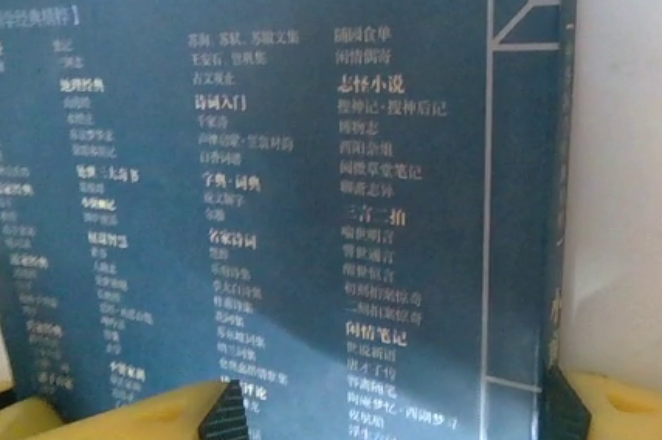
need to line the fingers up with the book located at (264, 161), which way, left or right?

Hmm, left.

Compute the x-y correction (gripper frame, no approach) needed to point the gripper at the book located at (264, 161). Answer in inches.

The gripper should go 0.8 inches to the left and 1.3 inches up.

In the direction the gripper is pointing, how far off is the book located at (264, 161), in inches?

0.8 inches more.

